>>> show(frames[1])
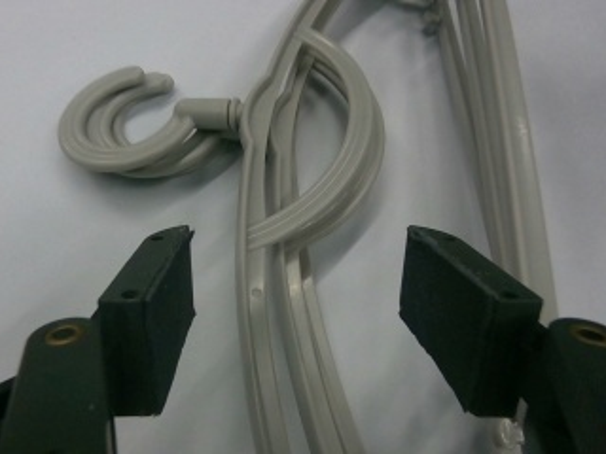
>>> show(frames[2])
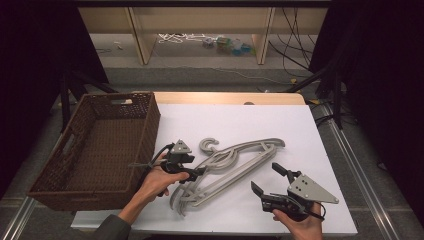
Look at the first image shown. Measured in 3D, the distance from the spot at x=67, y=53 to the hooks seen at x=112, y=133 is 6.7 centimeters.
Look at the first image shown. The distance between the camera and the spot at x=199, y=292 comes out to 15.8 centimeters.
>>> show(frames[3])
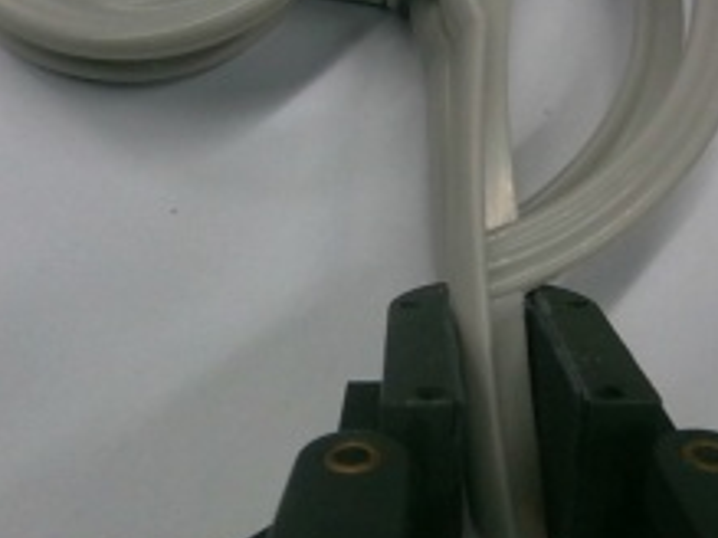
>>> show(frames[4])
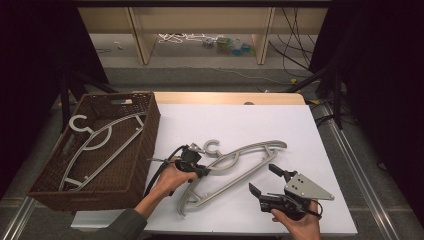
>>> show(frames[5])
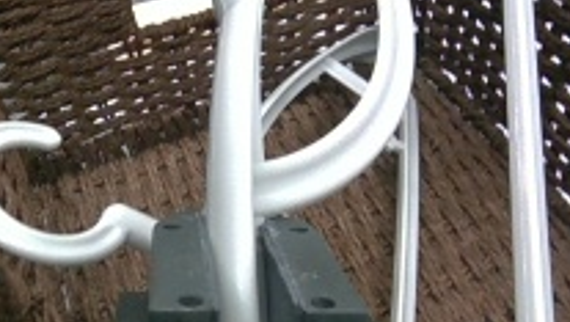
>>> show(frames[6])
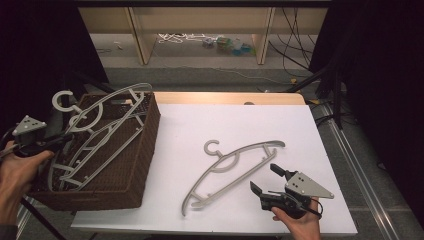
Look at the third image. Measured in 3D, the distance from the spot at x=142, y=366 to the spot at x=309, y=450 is 5.3 centimeters.
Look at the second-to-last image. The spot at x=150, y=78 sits 33.3 centimeters from the camera.
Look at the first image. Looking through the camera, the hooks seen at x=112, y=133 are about 18.6 centimeters away.
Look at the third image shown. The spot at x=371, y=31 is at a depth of 13.6 centimeters.
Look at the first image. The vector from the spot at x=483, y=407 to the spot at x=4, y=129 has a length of 21.4 centimeters.
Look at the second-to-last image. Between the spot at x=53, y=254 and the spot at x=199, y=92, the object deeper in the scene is the spot at x=199, y=92.
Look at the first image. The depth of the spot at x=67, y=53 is 20.9 centimeters.
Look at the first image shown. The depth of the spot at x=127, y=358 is 6.9 centimeters.
